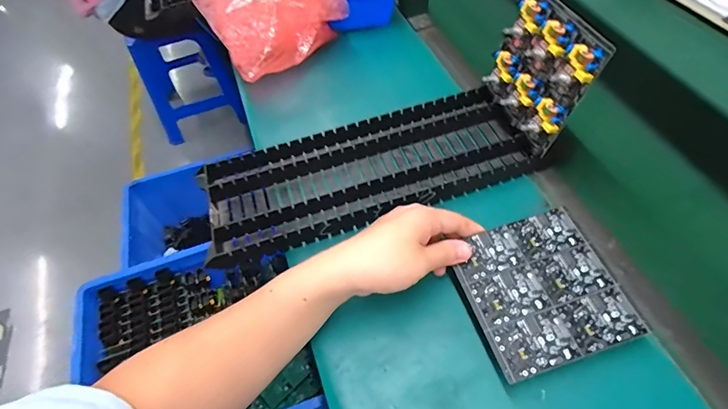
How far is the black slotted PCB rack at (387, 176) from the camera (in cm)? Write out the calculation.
Endpoints: (210, 226), (523, 134)
True span: about 40.4 cm
Apparent span = sqrt((523 - 210)^2 + (226 - 134)^2) = 326 px
Focal length: about 430 px
Distance from the camera = focal length * true span / apparent span = 430 * 40.4 / 326 = 53.3 cm
